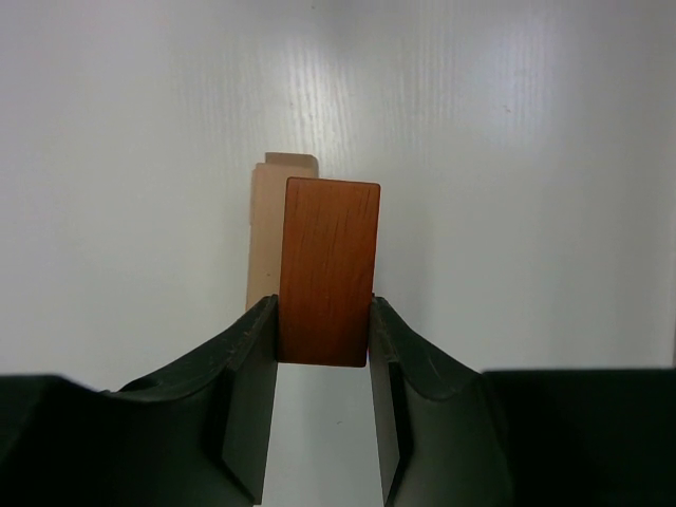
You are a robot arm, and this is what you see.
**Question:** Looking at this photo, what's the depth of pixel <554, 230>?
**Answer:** 28.9cm.

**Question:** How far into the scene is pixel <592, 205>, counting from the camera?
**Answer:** 28.6cm.

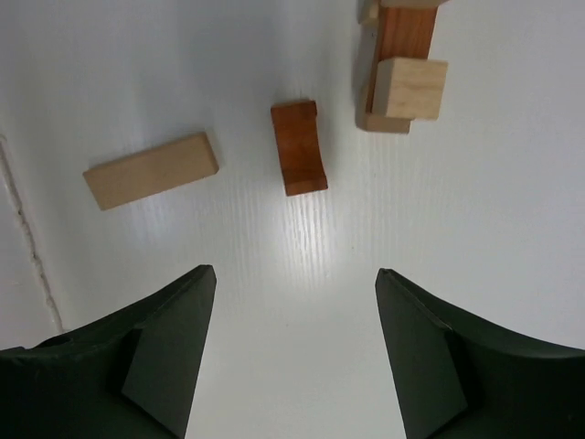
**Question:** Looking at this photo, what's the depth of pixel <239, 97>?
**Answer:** 25.1cm.

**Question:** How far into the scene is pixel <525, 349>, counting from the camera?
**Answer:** 6.5cm.

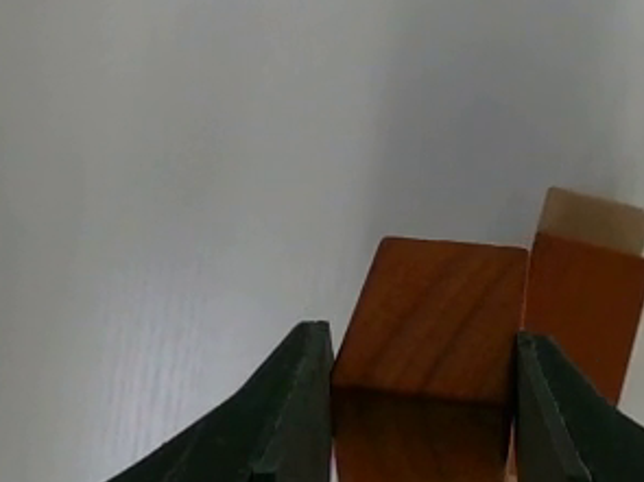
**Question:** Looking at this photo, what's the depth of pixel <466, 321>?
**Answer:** 14.2cm.

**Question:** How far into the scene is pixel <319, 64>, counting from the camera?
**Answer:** 33.9cm.

